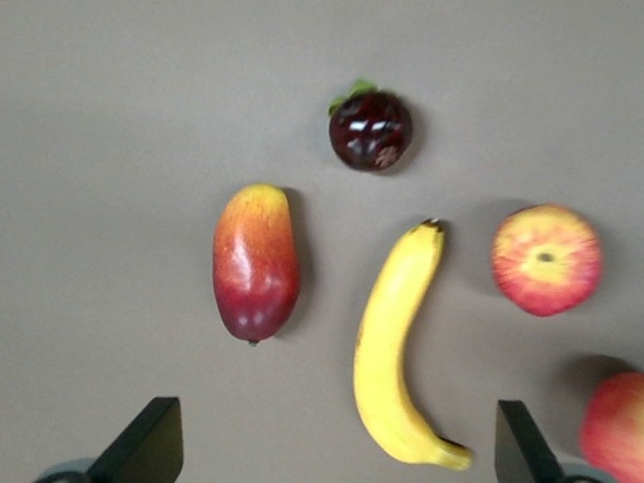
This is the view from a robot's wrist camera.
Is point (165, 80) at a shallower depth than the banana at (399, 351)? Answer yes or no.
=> No
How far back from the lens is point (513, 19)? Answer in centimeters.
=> 37.2 cm
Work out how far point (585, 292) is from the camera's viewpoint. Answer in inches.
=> 12.6 in
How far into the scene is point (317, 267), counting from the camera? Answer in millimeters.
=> 441 mm
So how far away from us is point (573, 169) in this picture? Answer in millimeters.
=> 369 mm
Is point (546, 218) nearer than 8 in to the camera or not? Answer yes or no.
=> No
